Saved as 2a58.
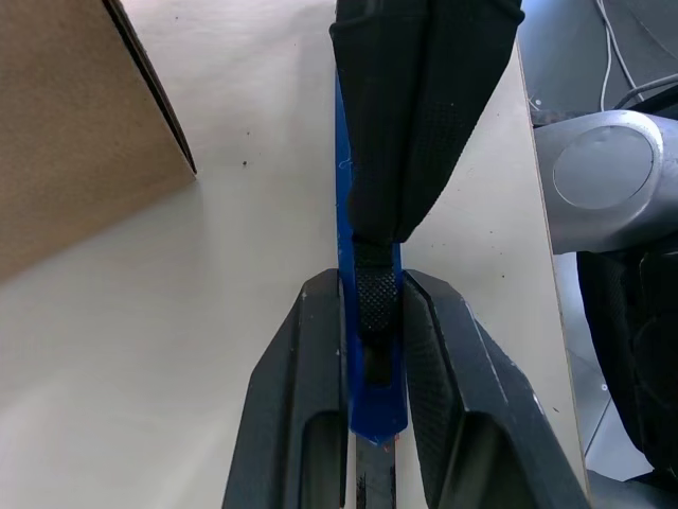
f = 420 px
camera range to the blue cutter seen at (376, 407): 9.2 centimetres
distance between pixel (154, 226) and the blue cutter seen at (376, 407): 8.3 centimetres
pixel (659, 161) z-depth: 25.6 centimetres
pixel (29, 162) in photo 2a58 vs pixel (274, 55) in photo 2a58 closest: pixel (29, 162) in photo 2a58
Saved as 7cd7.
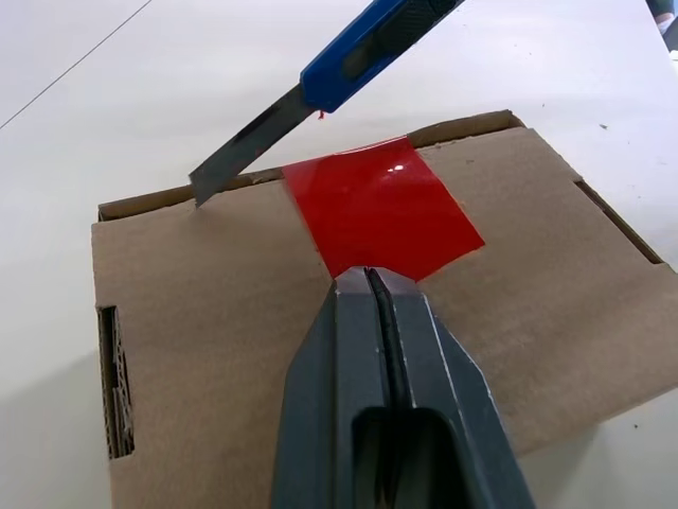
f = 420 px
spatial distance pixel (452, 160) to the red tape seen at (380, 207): 3.4 centimetres
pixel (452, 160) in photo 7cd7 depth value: 13.8 centimetres
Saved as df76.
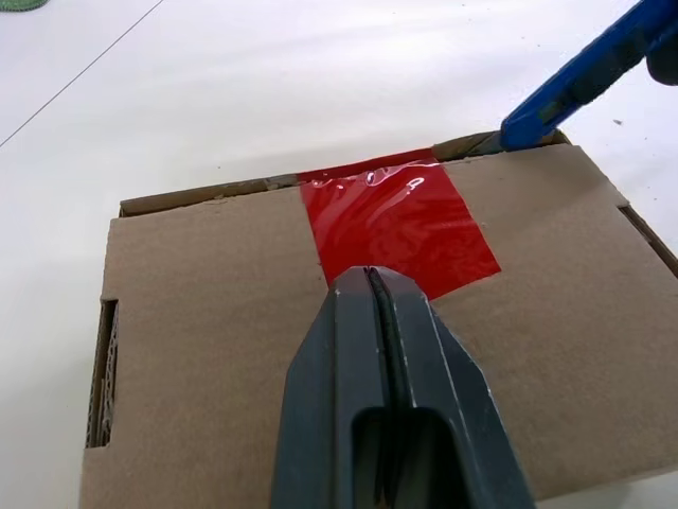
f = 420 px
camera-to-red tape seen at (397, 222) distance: 12.2 centimetres
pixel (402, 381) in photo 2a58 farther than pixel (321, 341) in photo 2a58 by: 2.4 centimetres
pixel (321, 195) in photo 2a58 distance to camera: 12.8 centimetres
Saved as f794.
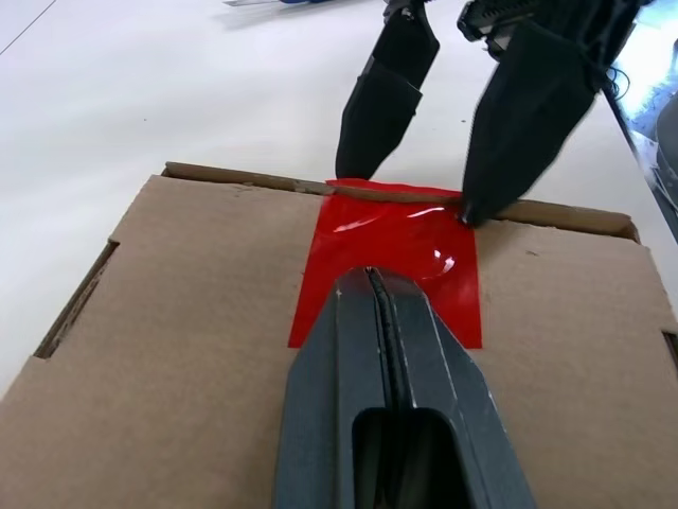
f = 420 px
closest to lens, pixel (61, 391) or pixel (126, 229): pixel (61, 391)
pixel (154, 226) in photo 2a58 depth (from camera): 12.4 centimetres
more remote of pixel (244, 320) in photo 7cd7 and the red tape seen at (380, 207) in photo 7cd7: the red tape seen at (380, 207) in photo 7cd7
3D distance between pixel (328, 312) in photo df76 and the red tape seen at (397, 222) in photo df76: 5.5 centimetres
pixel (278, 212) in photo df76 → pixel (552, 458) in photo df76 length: 9.2 centimetres
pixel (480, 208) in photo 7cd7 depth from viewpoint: 12.7 centimetres
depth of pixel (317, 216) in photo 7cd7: 12.1 centimetres
